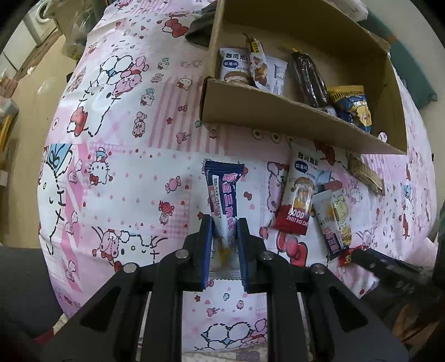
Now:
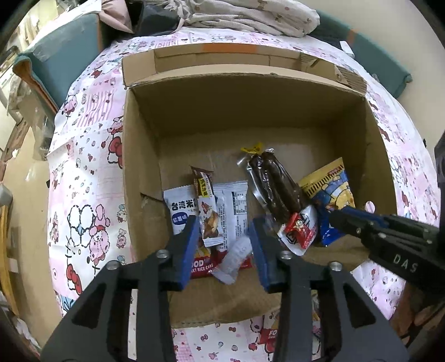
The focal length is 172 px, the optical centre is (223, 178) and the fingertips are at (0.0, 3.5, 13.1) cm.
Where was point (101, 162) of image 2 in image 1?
[153, 31]
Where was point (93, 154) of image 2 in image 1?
[146, 26]
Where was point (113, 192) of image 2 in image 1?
[161, 48]
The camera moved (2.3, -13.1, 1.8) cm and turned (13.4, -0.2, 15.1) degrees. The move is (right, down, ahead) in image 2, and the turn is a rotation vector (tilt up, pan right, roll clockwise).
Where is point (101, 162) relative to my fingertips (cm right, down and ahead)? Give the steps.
Same point in image 1: (153, 31)
Lens distortion: too large to triangulate
Depth ≈ 21.7 cm
Right of the camera ≈ -19.1 cm
Down from the camera ≈ -2.5 cm
Offset = (right, down, depth) - fingertips = (-19.1, -2.5, 21.7) - (0.0, 3.5, 13.1) = (-19.1, -6.0, 8.6) cm
If I closed now, would that point be between the fingertips? no
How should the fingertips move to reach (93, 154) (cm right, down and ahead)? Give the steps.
Same point in image 1: (146, 26)
Lens distortion: too large to triangulate
Depth ≈ 21.9 cm
Right of the camera ≈ -21.4 cm
Down from the camera ≈ -4.0 cm
Offset = (right, down, depth) - fingertips = (-21.4, -4.0, 21.9) - (0.0, 3.5, 13.1) = (-21.4, -7.5, 8.8) cm
If I closed now, would that point be between the fingertips? no
